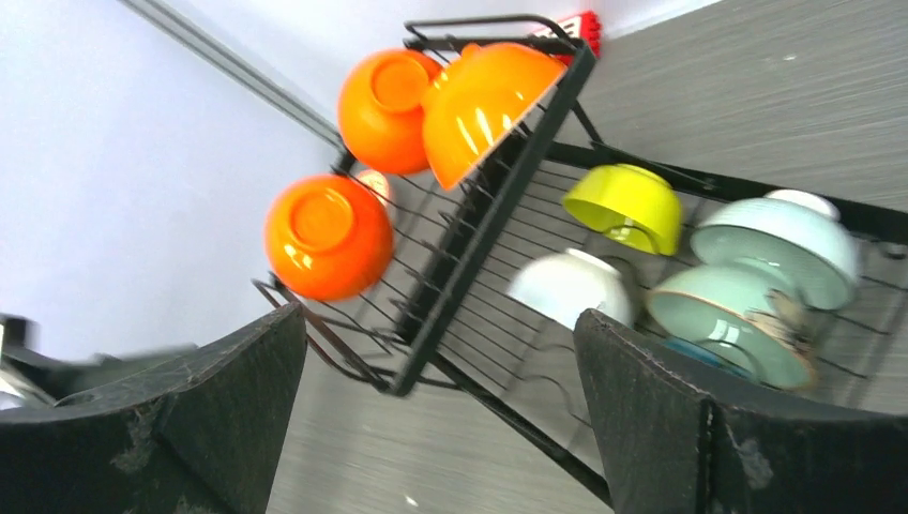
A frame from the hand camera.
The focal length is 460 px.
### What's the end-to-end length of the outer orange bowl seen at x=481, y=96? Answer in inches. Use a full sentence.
Measured end to end, the outer orange bowl seen at x=481, y=96 is approximately 3.7 inches.

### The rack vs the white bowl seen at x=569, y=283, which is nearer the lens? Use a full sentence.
Comparing how far the rack and the white bowl seen at x=569, y=283 are from the camera, the nearer is the rack.

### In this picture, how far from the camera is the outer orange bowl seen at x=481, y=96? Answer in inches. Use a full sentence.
Measured from the camera, the outer orange bowl seen at x=481, y=96 is 11.2 inches away.

